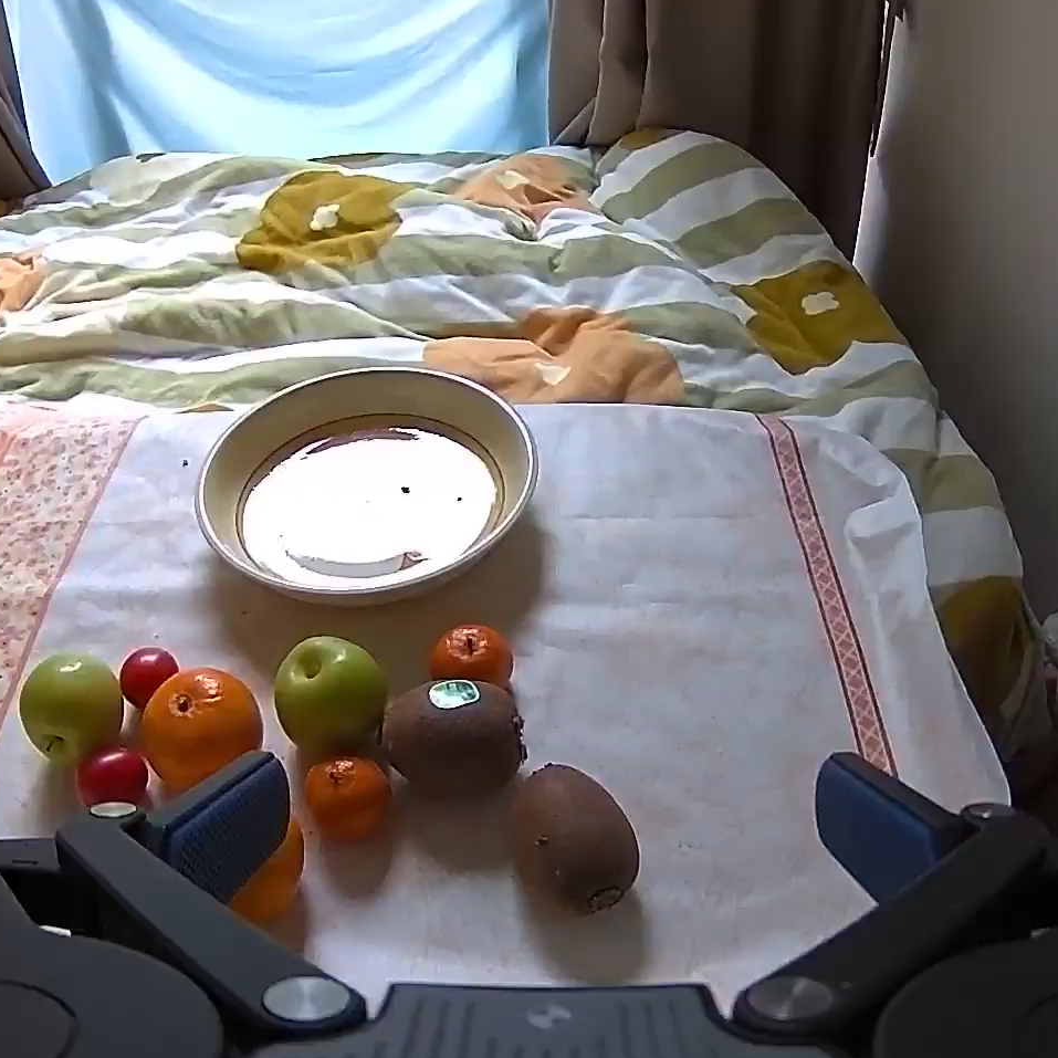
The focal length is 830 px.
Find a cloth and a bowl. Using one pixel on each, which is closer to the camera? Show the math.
Cloth: pixel (727, 12), depth: about 112.1 cm
Bowl: pixel (365, 485), depth: about 49.1 cm
Compare the depths: 49.1 < 112.1
Closer: bowl
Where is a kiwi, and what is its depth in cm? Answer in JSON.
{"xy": [574, 835], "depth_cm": 31.3}
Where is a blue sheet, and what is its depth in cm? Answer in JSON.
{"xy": [297, 22], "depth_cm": 132.4}
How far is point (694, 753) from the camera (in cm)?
37.9
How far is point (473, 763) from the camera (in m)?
0.340
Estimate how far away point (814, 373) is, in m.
0.882
